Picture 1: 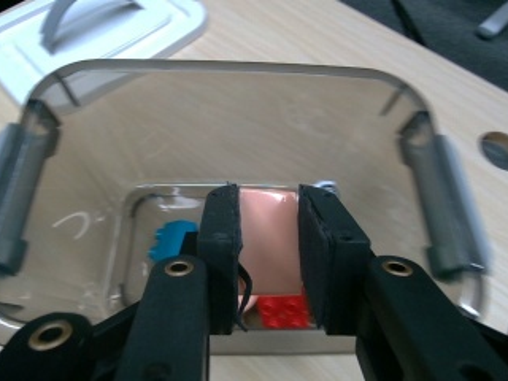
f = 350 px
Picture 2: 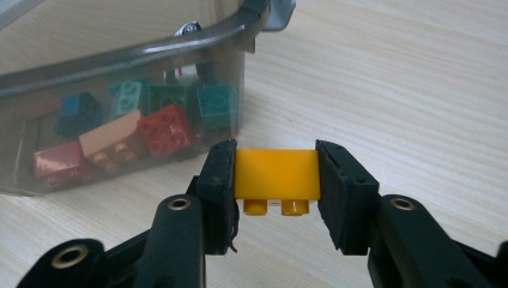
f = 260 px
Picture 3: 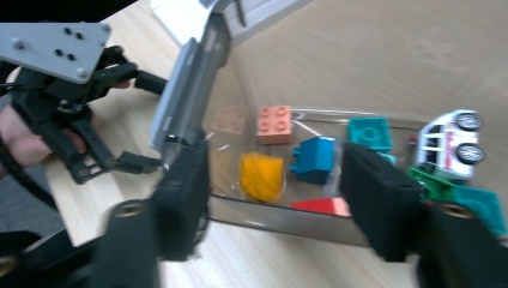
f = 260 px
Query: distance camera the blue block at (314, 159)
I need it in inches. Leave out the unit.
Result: 8.5
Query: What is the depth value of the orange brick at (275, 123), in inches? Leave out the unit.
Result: 9.8
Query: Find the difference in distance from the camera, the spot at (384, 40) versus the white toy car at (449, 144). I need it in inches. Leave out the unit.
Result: 4.6
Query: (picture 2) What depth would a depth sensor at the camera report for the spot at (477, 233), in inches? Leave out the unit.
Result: 7.4
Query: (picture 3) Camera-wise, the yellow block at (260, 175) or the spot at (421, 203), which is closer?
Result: spot at (421, 203)
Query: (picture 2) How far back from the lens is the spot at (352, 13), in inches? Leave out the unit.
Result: 11.8
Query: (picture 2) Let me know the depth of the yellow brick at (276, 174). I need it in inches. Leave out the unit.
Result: 3.7
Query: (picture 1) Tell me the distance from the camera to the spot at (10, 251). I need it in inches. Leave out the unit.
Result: 6.5
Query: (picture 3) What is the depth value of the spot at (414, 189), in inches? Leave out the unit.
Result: 2.7
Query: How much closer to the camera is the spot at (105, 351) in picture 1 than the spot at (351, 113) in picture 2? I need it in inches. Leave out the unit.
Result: 7.0
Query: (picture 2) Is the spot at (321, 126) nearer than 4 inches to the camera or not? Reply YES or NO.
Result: NO.
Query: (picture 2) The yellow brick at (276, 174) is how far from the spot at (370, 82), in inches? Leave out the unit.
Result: 8.1
